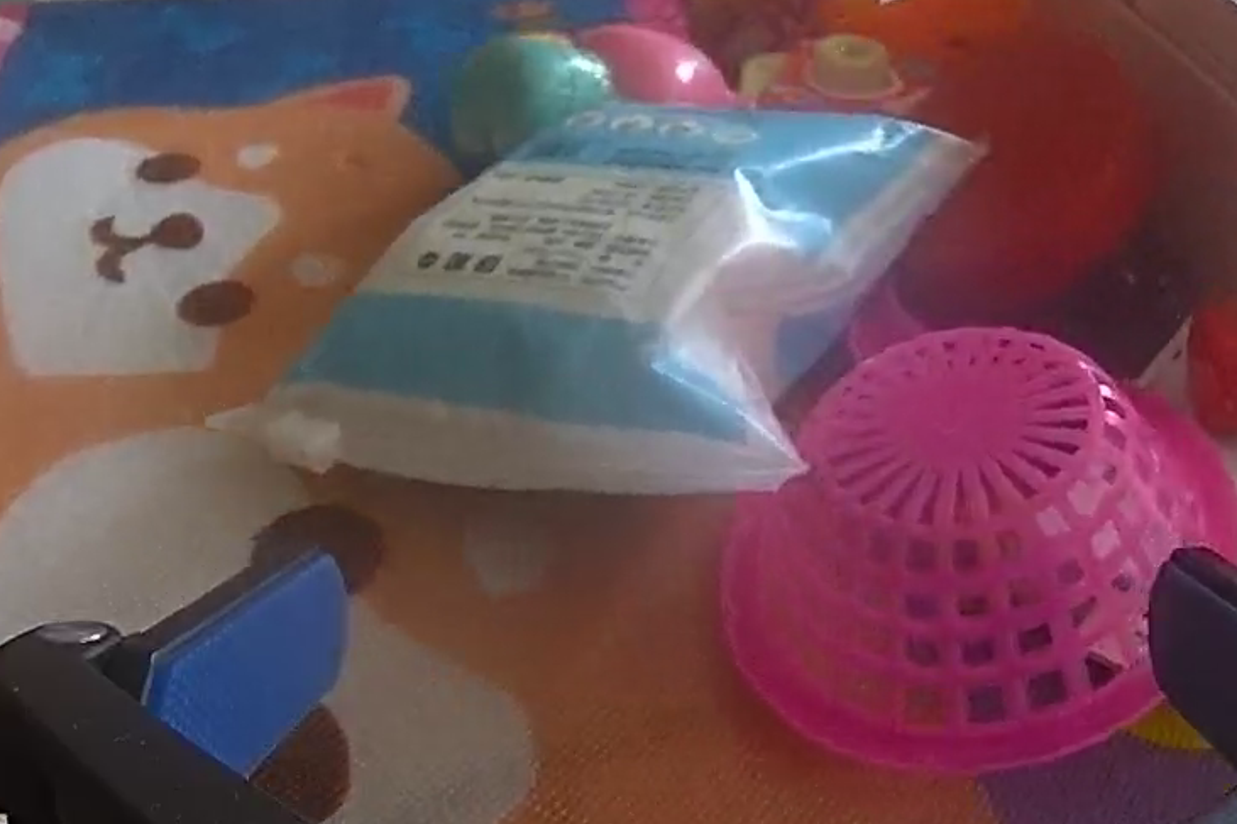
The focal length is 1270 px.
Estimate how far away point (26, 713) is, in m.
0.08
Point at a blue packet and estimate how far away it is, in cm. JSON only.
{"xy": [603, 302], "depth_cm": 18.8}
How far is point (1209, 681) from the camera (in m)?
0.12
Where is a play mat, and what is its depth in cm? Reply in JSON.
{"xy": [61, 488], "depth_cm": 20.3}
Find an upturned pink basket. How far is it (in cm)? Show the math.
Position in the image: (967, 555)
Opposite edges: (856, 762), (1090, 362)
Span in the image = sqrt((1090 - 856)^2 + (762 - 362)^2) = 463 px
True span ≈ 6.6 cm
Distance = focal length * true span / span in the image = 1270 * 6.6 / 463 = 18.1 cm
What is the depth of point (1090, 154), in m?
0.24
